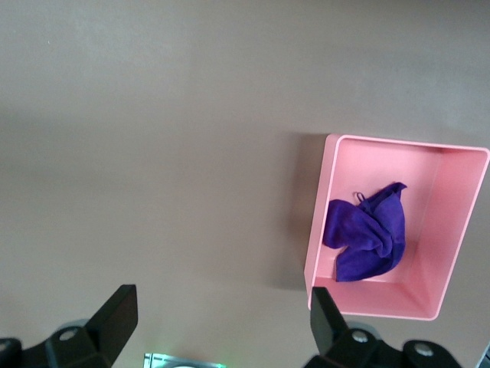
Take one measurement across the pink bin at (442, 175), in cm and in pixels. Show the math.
Real size ≈ 32.7 cm
Edge pixels: (379, 316), (408, 142)
Apparent size = √((408 - 379)² + (316 - 142)²) = 176 px
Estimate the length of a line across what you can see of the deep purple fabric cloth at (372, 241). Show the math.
Real size ≈ 17.7 cm
Edge pixels: (359, 193), (381, 274)
Apparent size = √((381 - 359)² + (274 - 193)²) = 84 px
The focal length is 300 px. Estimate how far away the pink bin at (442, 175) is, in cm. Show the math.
Distance = focal length · real size / apparent size = 300 · 32.7 / 176 = 55.7 cm
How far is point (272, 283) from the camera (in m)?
0.64
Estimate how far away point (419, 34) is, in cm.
50.0
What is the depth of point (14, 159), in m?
0.56
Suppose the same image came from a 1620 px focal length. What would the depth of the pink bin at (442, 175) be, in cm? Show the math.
Distance = focal length · real size / apparent size = 1620 · 32.7 / 176 = 301.0 cm
